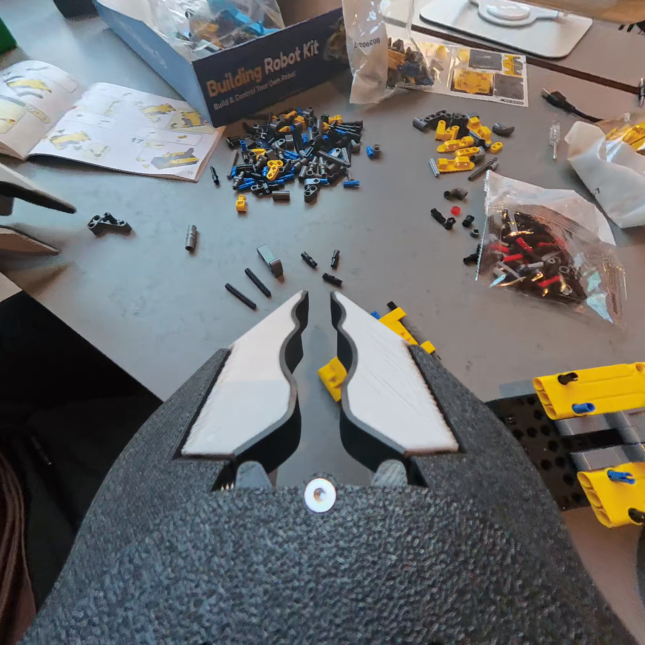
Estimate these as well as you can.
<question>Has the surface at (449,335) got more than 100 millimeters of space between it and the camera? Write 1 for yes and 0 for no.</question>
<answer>1</answer>
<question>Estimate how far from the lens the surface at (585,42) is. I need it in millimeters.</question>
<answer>I'd say 389 millimeters.</answer>
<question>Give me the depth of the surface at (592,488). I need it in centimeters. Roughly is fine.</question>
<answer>13 centimeters.</answer>
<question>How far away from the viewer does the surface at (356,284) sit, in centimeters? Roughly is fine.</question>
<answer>About 22 centimeters.</answer>
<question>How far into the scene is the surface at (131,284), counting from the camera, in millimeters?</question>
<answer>Maybe 218 millimeters.</answer>
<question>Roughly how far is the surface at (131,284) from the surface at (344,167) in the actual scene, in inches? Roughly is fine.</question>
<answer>My estimate is 9 inches.</answer>
